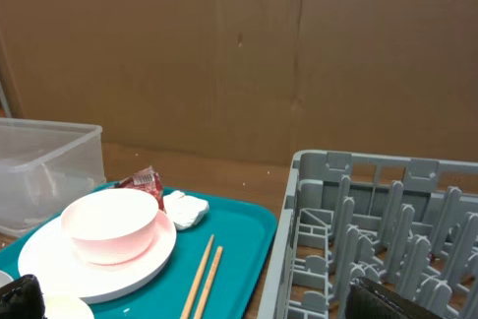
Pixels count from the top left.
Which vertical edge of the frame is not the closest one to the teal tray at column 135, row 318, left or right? right
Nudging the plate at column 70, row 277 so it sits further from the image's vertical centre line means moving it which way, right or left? left
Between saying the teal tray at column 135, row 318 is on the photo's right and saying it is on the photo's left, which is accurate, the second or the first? the second
